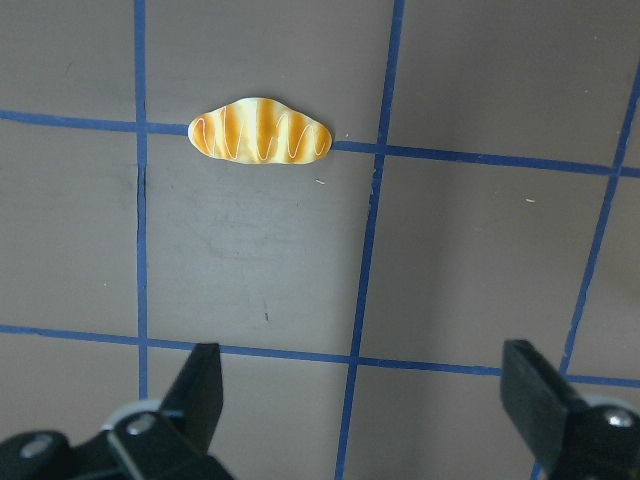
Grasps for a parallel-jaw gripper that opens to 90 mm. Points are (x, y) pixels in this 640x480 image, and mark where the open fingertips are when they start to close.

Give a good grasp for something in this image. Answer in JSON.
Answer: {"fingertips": [[260, 86], [264, 172]]}

